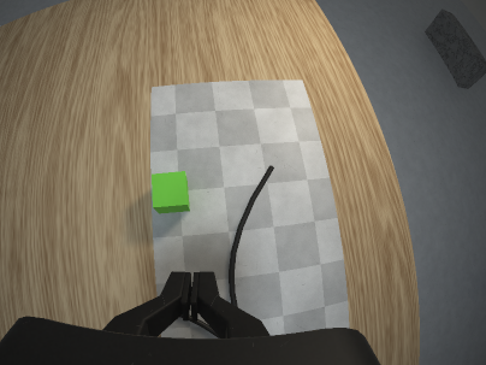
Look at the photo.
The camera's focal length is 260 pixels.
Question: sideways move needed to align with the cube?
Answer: left 3.8 cm

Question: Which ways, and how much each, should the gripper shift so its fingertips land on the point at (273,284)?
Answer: right 8.0 cm, down 12.6 cm, forward 15.5 cm

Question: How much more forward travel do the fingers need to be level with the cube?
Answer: 17.6 cm

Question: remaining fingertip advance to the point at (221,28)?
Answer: 37.4 cm

